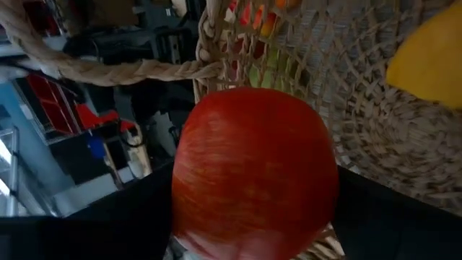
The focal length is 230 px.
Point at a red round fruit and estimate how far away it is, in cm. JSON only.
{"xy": [255, 184], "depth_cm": 7.6}
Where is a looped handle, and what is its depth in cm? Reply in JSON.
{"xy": [87, 71], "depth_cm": 14.5}
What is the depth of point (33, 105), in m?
3.51
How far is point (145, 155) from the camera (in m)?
2.37
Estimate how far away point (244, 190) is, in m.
0.08
